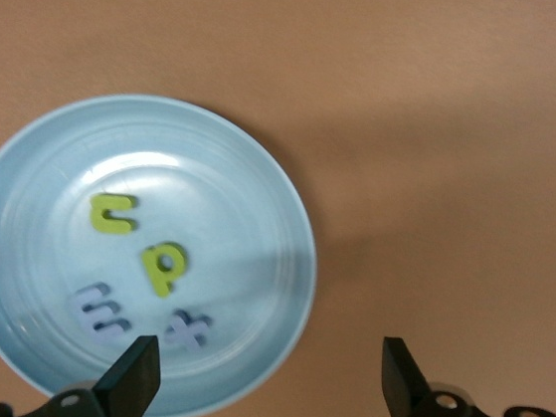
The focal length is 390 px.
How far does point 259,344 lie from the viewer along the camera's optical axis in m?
0.252

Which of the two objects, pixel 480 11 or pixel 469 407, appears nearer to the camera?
pixel 469 407

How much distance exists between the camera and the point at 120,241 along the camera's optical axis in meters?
0.245

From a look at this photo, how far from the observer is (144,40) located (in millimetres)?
229

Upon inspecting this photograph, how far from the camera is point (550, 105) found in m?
0.248

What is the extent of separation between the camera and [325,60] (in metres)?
0.235

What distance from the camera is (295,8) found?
0.752 ft

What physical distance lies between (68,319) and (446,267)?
0.836 feet

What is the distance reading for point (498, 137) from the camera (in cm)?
25.0

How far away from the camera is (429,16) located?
0.234 meters

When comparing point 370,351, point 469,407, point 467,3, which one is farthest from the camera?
point 370,351

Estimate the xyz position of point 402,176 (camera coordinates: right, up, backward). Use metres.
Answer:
(0.082, 0.021, -0.251)

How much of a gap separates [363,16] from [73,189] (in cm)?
20.5

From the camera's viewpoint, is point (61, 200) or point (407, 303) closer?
point (61, 200)

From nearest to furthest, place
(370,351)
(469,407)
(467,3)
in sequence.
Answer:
(469,407)
(467,3)
(370,351)

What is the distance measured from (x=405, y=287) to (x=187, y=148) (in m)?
0.172

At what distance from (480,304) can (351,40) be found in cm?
20.3

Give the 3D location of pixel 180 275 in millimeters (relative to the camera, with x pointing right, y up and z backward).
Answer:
(-61, -42, -246)

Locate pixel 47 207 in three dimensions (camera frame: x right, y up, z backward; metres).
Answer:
(-0.139, 0.001, -0.237)

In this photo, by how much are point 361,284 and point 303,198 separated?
0.072 meters

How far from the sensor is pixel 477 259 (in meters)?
0.264

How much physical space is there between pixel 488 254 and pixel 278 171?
0.164 meters

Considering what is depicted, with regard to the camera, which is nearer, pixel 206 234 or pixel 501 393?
pixel 206 234
